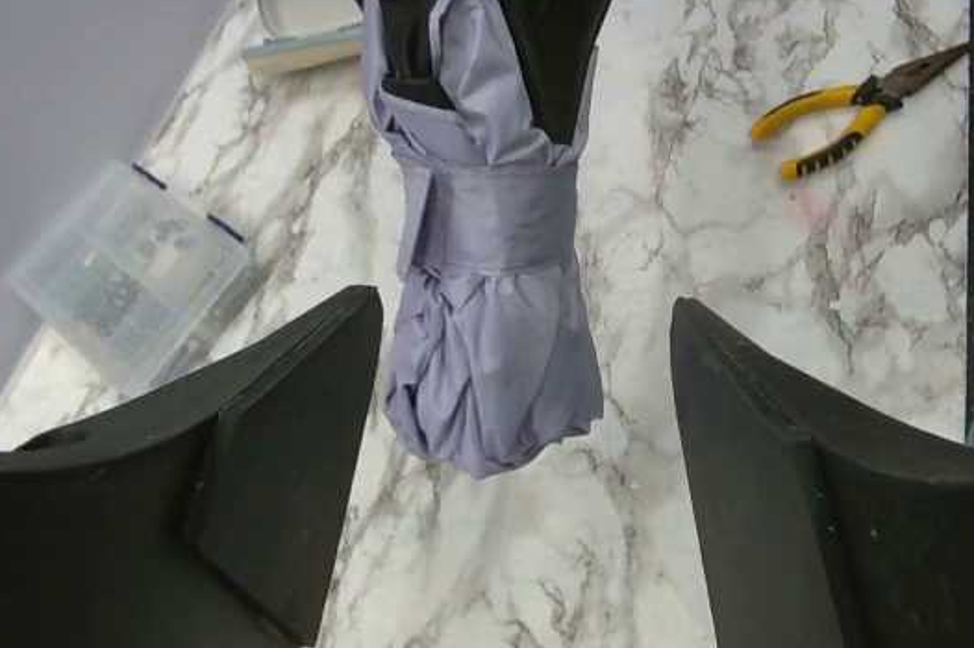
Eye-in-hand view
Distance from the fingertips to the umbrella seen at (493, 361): two inches.
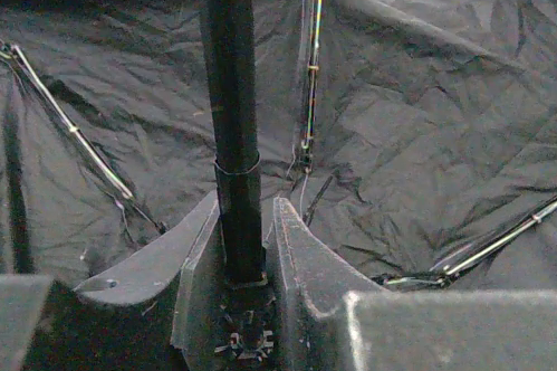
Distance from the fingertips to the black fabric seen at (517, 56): fifteen inches.
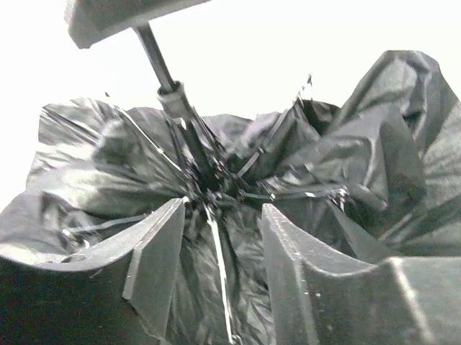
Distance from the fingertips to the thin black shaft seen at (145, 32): four inches.
